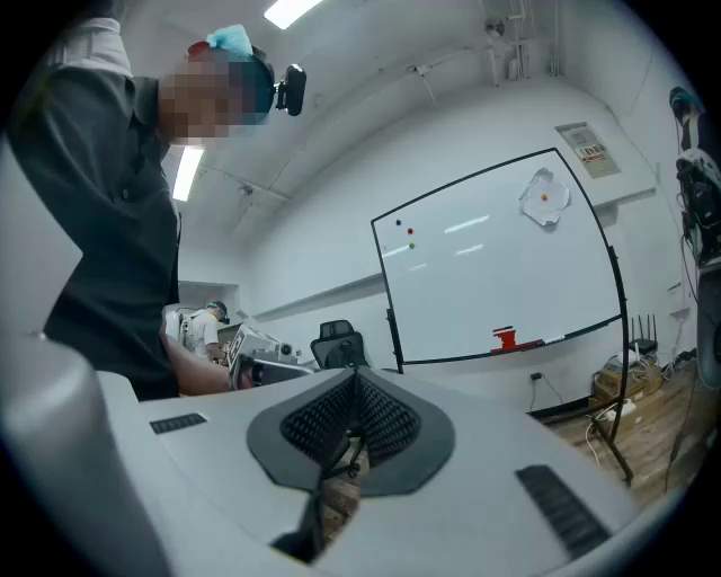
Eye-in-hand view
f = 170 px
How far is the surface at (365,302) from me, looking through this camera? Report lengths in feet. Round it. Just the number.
6

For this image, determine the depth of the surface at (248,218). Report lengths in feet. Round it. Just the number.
8

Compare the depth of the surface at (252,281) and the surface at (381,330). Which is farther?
surface at (252,281)

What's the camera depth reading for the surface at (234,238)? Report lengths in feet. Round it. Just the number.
9

